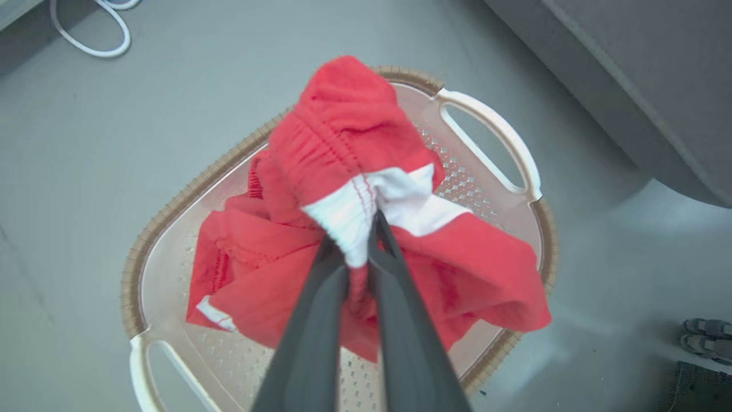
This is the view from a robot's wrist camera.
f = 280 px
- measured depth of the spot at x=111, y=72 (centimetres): 36.5
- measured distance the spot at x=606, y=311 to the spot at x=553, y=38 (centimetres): 35.1
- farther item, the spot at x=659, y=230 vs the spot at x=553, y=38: spot at x=659, y=230
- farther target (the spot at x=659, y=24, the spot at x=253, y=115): spot at x=253, y=115
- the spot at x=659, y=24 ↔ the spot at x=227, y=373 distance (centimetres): 46.3
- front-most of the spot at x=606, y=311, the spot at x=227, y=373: spot at x=227, y=373
